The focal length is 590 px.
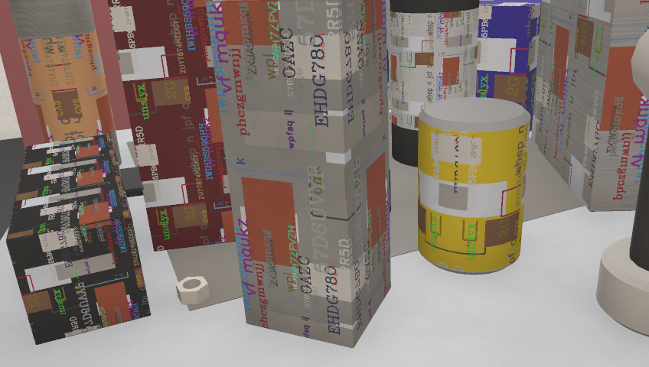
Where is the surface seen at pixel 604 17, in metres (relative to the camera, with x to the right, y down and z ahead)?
(0.214, -0.127, 0.450)

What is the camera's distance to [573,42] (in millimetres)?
519

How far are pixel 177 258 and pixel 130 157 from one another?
0.923 ft

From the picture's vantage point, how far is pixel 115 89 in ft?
7.50

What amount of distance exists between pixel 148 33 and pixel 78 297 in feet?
0.60

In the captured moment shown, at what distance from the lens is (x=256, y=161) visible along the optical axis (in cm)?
32.1

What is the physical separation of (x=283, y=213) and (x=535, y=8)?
446mm

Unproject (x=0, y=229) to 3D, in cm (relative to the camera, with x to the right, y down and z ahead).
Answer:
(-133.9, 19.1, 243.1)

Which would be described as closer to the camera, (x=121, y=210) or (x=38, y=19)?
(x=121, y=210)

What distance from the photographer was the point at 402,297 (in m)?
0.39

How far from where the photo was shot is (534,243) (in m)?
0.45

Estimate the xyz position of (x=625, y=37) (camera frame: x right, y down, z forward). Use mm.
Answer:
(224, -108, 438)

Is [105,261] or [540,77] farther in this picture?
[540,77]

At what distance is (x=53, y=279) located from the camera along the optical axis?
0.35 metres

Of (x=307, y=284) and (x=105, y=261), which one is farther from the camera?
(x=105, y=261)

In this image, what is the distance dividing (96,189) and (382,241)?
19.7 centimetres

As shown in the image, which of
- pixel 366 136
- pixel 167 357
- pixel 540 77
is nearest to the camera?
pixel 366 136

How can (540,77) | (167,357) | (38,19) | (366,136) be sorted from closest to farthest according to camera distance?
(366,136)
(167,357)
(38,19)
(540,77)

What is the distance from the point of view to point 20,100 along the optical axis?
222.2 cm

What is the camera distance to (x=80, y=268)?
35.8 cm

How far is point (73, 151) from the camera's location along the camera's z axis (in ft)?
1.59

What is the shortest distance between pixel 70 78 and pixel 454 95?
38.9 centimetres

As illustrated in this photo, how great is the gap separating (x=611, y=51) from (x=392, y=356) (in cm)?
28.6
